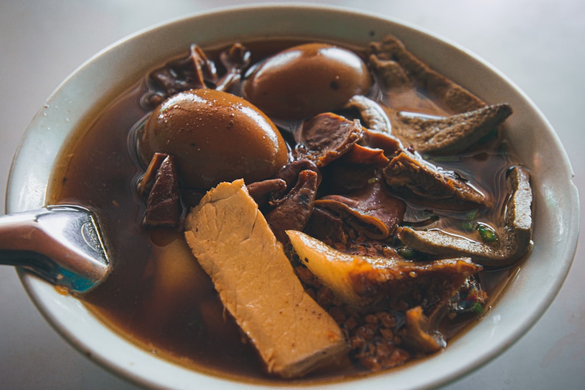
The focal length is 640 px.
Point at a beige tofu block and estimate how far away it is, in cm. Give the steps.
Position in the image: (260, 283)
Edge pixels: (204, 197), (315, 367)
Apparent span = √((315 - 204)² + (367 - 197)²) = 203 px
Real span ≈ 6.4 cm
Depth = focal length × real span / apparent span = 640 × 6.4 / 203 = 20.2 cm
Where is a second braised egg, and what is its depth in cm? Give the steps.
Position in the image: (306, 80)
Edge pixels: (243, 92), (367, 70)
Apparent span = √((367 - 243)² + (92 - 70)²) = 126 px
Real span ≈ 5.1 cm
Depth = focal length × real span / apparent span = 640 × 5.1 / 126 = 25.9 cm
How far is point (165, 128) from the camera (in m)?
0.226
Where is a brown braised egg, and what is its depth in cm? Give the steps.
Position in the image: (213, 138)
Edge pixels: (144, 125), (287, 152)
Apparent span = √((287 - 144)² + (152 - 125)²) = 146 px
Real span ≈ 5.1 cm
Depth = focal length × real span / apparent span = 640 × 5.1 / 146 = 22.4 cm
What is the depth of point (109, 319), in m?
0.201
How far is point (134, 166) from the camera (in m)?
0.238
